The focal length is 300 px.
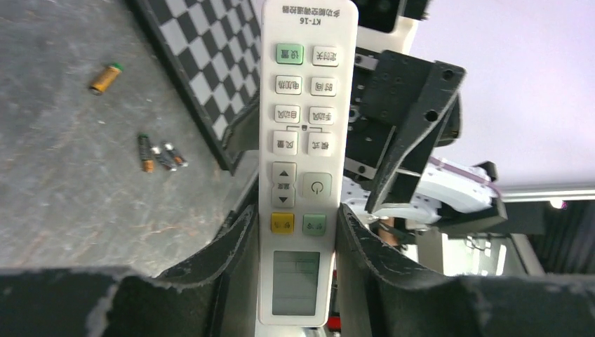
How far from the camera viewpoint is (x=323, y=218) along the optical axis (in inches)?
5.00

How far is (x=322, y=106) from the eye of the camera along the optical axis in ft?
0.381

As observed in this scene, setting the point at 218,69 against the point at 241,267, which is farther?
the point at 218,69

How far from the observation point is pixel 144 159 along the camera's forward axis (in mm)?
342

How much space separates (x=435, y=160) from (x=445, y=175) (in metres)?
0.026

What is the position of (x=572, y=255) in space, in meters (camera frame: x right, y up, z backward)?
(3.198, -1.014, -3.549)

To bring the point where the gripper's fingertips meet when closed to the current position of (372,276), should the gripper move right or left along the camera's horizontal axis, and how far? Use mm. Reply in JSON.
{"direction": "right", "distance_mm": 17}

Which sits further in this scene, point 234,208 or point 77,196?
point 234,208

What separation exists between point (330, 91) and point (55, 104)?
10.50 inches

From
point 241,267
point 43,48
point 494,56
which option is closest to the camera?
point 241,267

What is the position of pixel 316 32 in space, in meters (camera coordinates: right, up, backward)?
(0.005, 0.050, -0.110)

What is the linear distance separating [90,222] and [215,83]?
263 millimetres

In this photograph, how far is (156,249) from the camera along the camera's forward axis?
35.2 cm

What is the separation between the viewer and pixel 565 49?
604 millimetres

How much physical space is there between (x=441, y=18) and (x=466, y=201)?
1.306 feet

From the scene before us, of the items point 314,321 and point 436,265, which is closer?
point 314,321

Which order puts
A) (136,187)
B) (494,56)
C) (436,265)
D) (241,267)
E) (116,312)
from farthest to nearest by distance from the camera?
(436,265)
(494,56)
(136,187)
(241,267)
(116,312)

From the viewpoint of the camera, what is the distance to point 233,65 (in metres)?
0.513

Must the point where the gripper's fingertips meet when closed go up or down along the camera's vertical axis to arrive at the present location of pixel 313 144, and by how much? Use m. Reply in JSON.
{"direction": "up", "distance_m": 0.028}

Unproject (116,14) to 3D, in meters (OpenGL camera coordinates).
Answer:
(-0.200, 0.166, -0.322)

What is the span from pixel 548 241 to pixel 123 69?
16.704 ft

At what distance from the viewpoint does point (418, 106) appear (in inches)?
7.77

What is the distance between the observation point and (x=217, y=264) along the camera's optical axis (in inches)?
2.98

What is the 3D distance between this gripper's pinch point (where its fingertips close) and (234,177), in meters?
0.397

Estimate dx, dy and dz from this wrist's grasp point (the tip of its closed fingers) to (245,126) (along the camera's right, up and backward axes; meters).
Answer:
(-0.033, 0.045, -0.039)

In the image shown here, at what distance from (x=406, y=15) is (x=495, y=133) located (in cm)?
64.3

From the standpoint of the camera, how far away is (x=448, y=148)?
0.784 metres
